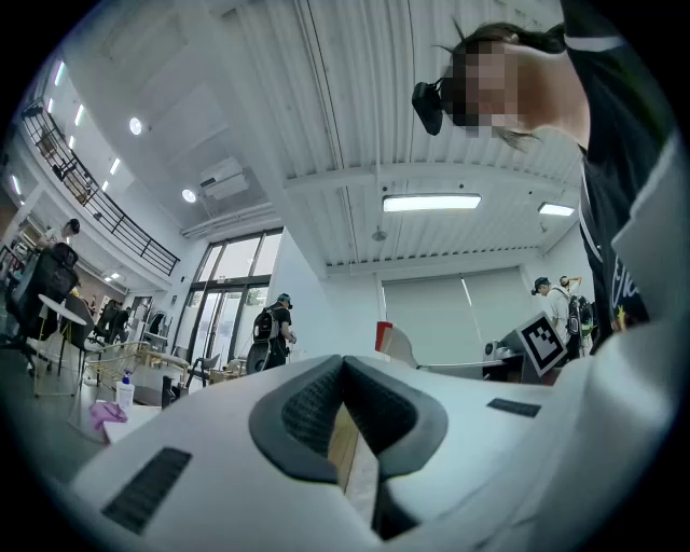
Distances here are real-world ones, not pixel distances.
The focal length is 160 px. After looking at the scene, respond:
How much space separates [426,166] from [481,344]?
312.0cm

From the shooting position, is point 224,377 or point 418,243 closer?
point 224,377

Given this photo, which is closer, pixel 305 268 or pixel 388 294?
pixel 388 294

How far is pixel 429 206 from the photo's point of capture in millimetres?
1579

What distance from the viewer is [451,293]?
2.888 meters

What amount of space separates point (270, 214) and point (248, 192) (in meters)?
1.063

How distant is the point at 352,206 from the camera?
80.17 inches

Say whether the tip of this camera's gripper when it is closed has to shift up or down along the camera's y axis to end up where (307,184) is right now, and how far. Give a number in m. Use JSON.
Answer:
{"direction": "up", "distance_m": 0.967}

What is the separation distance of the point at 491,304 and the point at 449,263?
4.218 ft

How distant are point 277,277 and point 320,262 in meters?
1.238

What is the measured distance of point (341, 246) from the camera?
9.062 ft

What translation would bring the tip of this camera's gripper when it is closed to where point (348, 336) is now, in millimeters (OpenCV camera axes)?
(100, 1076, 2548)

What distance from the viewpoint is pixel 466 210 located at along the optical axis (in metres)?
1.986

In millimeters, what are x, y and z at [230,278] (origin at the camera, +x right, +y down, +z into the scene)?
(-3159, 216, 4040)

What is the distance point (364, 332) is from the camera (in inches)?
104.59

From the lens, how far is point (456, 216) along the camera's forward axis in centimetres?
209.8

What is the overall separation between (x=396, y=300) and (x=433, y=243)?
50.06 inches

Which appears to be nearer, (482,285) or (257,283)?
(482,285)

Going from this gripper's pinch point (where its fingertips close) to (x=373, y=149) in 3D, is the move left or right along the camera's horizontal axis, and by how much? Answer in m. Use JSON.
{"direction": "right", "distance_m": 0.305}

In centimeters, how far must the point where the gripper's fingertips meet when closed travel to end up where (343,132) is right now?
177.3

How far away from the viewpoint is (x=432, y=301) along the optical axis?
113.63 inches

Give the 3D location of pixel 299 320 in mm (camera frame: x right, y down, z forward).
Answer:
(-812, 934, 2916)

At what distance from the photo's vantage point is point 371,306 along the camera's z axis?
2880 mm

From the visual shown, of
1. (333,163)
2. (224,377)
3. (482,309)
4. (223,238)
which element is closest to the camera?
(333,163)

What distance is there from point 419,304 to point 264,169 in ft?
10.401

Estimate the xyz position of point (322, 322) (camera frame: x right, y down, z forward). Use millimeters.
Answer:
(-354, 939, 2843)

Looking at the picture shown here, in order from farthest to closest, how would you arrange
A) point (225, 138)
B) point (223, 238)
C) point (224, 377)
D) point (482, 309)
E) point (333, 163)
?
point (223, 238) → point (225, 138) → point (482, 309) → point (224, 377) → point (333, 163)
